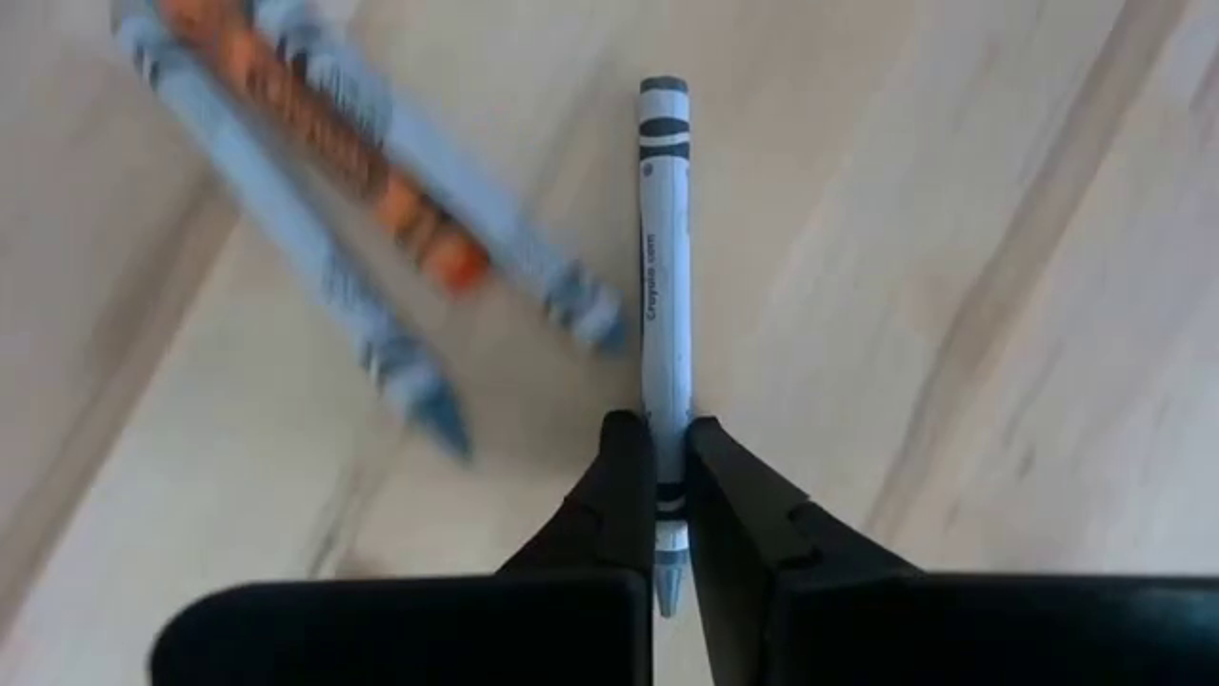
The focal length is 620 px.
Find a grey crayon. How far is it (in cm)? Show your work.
Location: (661, 250)
Edge pixels: (663, 77), (668, 616)
Span in pixels = √((668 - 663)² + (616 - 77)²) = 539 px
Physical span ≈ 8.9 cm
Depth = focal length × physical span / span in pixels = 620 × 8.9 / 539 = 10.2 cm
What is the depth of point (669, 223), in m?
0.098
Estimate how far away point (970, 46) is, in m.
0.105
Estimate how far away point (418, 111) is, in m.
0.099
